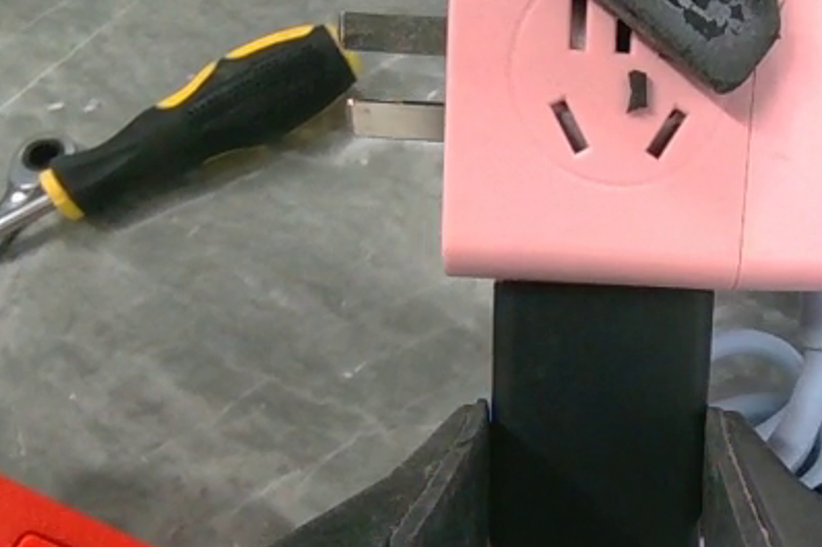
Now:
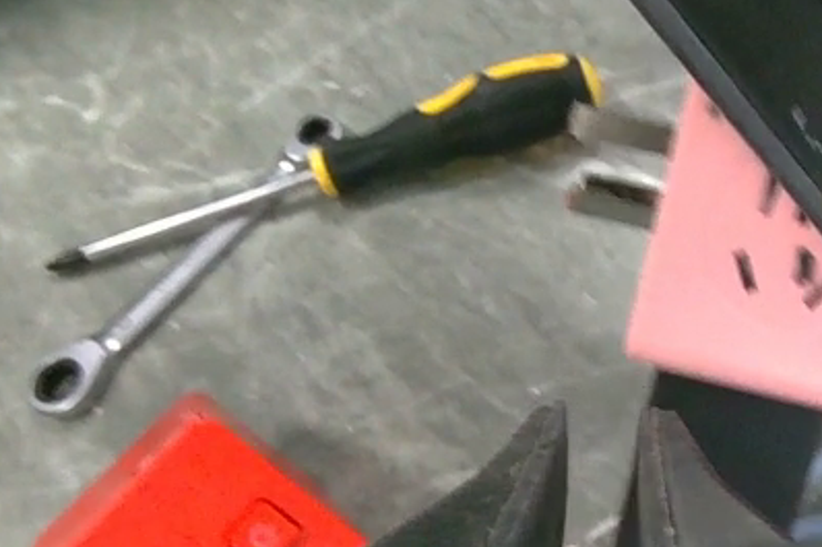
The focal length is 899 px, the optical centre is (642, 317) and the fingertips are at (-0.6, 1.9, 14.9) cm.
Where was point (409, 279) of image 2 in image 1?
[185, 290]
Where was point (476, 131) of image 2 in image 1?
[226, 117]
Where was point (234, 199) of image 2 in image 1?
out of view
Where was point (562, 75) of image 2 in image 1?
[311, 43]
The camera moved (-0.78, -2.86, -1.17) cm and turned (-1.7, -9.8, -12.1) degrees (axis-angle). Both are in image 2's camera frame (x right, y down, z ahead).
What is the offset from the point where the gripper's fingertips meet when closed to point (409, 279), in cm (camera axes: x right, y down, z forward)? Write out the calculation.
Same point in image 1: (185, 290)
Lens distortion: small
Without the rotation = (185, 290) rotated by (1.7, 9.8, 12.1) degrees = (380, 192)
Parallax in y = 192 - 279 = -87 px
Pixels from centre = 192 - 317 = -125 px
Depth = (focal length · move down - pixels from centre · move ahead) / parallax = (899 · (-2.86) - (-125) · (-1.17)) / (-87) = (-2571.14 - 146.25) / (-87) = -2717.39 / (-87) = 31.2 cm
Right of the camera = (x - centre x) · depth / focal length = (409 - 642) · 31.2 / 899 = -8.1 cm
Down from the camera = (y - centre y) · depth / focal length = (279 - 317) · 31.2 / 899 = -1.3 cm
Offset = (right, down, depth) - fingertips = (-8.1, -1.3, 31.2) - (-0.6, 1.9, 14.9) = (-7.5, -3.2, 16.3) cm
Would closing now pinch that exact spot? no
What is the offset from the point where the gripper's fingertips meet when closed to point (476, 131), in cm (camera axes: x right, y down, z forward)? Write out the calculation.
Same point in image 1: (226, 117)
Lens distortion: small
Without the rotation = (226, 117) rotated by (1.7, 9.8, 12.1) degrees = (447, 38)
Parallax in y = 38 - 131 = -93 px
Pixels from centre = 38 - 317 = -279 px
Depth = (focal length · move down - pixels from centre · move ahead) / parallax = (899 · (-2.86) - (-279) · (-1.17)) / (-93) = (-2571.14 - 326.43) / (-93) = -2897.57 / (-93) = 31.2 cm
Right of the camera = (x - centre x) · depth / focal length = (476 - 642) · 31.2 / 899 = -5.8 cm
Down from the camera = (y - centre y) · depth / focal length = (131 - 317) · 31.2 / 899 = -6.5 cm
Offset = (right, down, depth) - fingertips = (-5.8, -6.5, 31.2) - (-0.6, 1.9, 14.9) = (-5.2, -8.4, 16.3) cm
Would closing now pinch that exact spot? no
